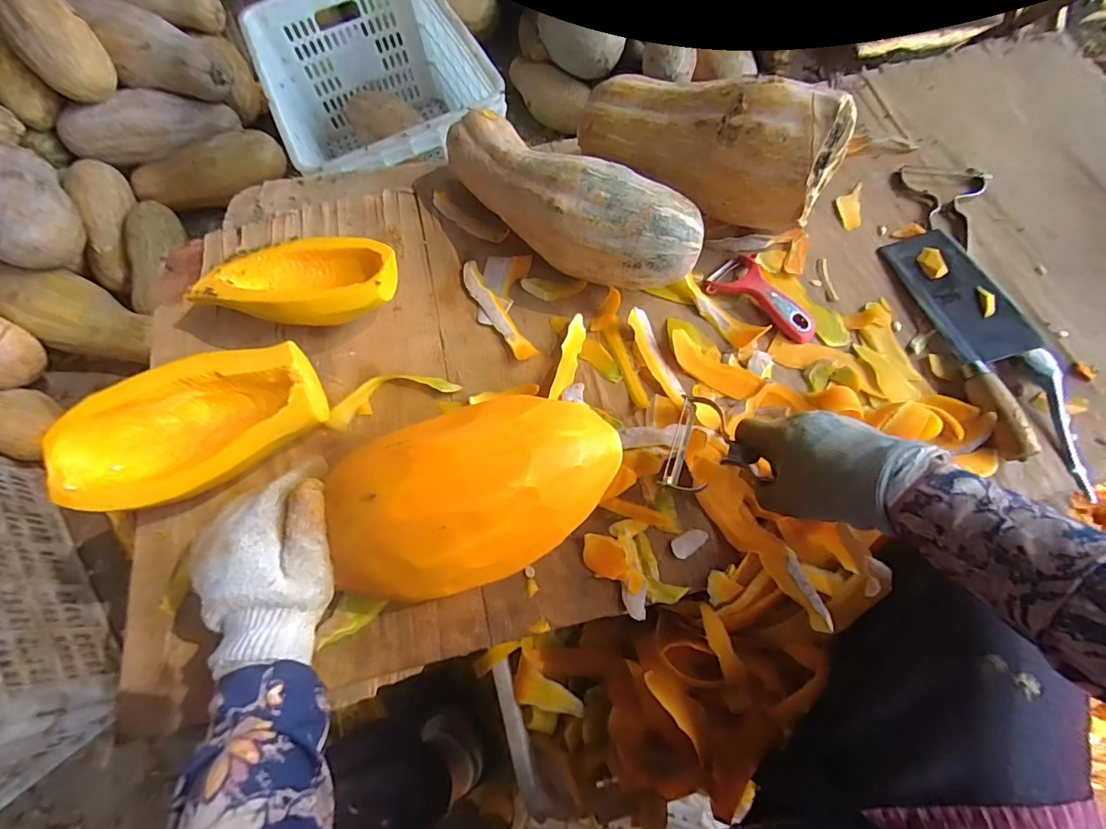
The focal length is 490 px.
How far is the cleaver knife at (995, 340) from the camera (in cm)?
50.1
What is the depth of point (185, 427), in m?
0.433
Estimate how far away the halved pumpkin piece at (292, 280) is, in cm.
54.3
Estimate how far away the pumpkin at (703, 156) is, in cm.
53.7
